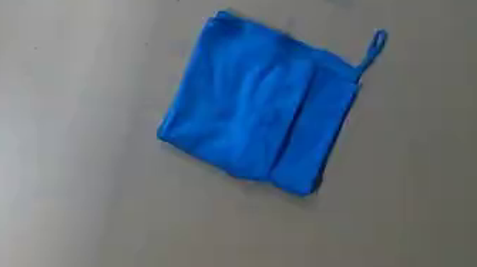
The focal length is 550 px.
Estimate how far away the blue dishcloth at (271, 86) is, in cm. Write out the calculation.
Actual size ≈ 16.9 cm
Opposite edges: (194, 52), (343, 118)
Apparent size = √((343 - 194)² + (118 - 52)²) = 163 px
Depth = focal length · actual size / apparent size = 550 · 16.9 / 163 = 57.0 cm
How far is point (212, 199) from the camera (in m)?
0.590
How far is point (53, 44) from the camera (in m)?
0.570
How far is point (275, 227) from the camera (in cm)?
59.3
